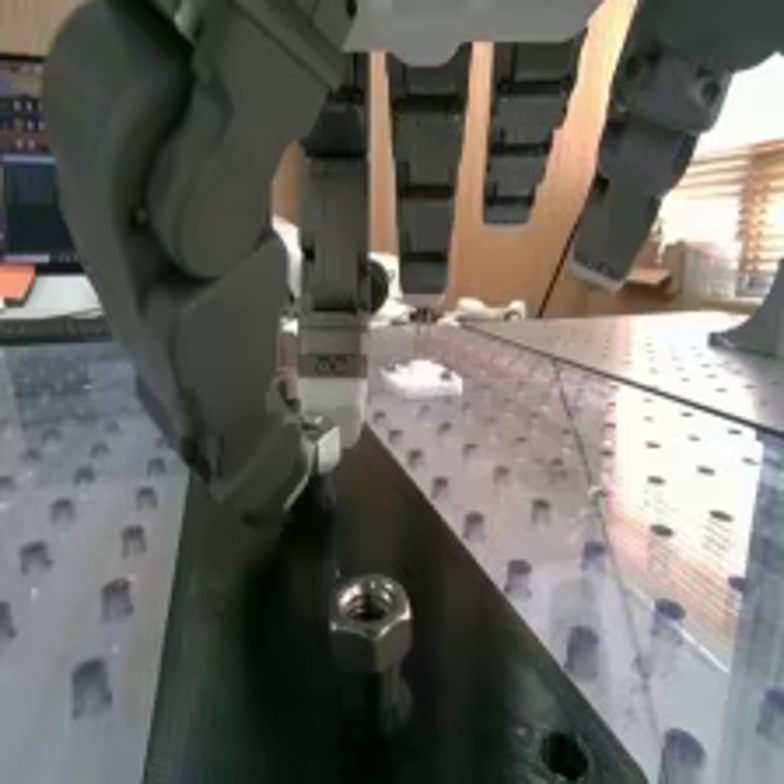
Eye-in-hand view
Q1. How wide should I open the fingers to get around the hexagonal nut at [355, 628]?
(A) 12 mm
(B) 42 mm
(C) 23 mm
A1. (A) 12 mm

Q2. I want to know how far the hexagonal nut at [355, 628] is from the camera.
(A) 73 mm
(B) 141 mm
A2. (A) 73 mm

